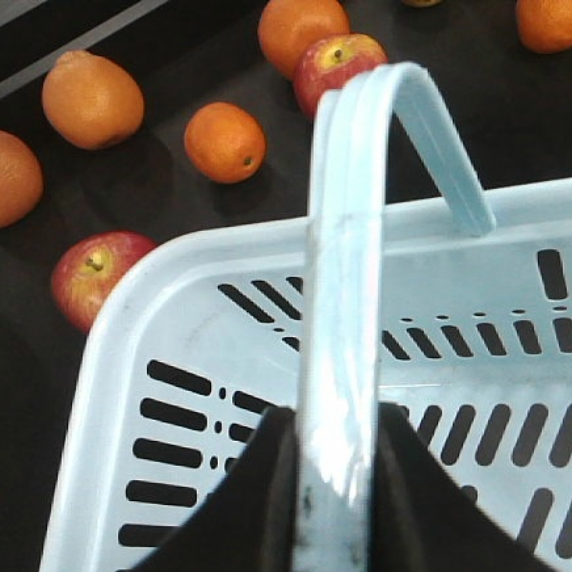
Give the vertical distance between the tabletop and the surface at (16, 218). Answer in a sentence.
It's 0.018 m up.
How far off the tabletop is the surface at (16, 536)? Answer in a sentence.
Its height is 0.000 m.
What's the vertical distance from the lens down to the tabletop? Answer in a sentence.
It's 0.467 m up.
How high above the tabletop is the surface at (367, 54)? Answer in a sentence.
It's 0.074 m up.
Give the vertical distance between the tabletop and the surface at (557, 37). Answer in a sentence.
It's 0.036 m up.
